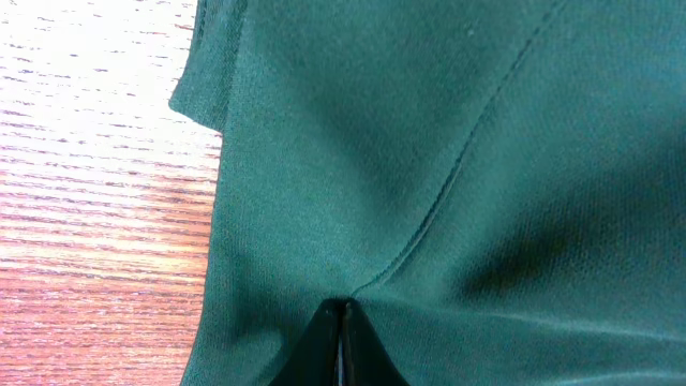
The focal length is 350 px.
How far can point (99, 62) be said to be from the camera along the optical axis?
77 millimetres

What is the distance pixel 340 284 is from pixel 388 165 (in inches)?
1.39

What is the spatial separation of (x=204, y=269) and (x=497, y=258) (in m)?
0.08

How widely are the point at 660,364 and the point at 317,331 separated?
0.12 meters

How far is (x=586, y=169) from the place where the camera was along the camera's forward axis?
9.2cm

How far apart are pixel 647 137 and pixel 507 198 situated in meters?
0.04

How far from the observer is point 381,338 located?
10.4cm

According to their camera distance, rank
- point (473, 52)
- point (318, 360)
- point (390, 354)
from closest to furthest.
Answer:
point (318, 360) < point (473, 52) < point (390, 354)

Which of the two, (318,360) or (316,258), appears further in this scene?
(316,258)

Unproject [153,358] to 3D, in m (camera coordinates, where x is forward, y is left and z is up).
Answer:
(0.100, 0.055, -0.048)

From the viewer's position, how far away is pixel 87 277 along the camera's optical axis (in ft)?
0.30

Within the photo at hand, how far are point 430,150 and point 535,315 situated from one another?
6.0 cm

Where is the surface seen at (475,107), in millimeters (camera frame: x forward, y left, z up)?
(87, -33, 22)

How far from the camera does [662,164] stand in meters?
0.09

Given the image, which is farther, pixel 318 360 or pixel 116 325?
pixel 116 325

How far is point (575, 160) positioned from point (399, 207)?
4.9 centimetres

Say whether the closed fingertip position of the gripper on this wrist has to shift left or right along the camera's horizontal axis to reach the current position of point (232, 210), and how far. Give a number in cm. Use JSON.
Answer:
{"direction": "left", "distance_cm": 2.7}

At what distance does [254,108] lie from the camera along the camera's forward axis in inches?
3.26

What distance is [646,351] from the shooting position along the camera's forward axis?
0.11 metres

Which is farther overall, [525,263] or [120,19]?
[525,263]

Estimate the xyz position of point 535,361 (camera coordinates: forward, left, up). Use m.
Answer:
(0.110, -0.061, -0.054)

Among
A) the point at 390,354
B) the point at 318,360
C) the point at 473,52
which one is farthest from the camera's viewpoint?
the point at 390,354

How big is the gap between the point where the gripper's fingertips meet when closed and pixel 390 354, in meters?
0.02

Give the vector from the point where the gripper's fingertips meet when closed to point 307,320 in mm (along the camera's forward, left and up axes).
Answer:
(4, 9, -2)

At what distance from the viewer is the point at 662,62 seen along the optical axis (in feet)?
0.28

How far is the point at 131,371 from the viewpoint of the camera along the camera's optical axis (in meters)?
0.10
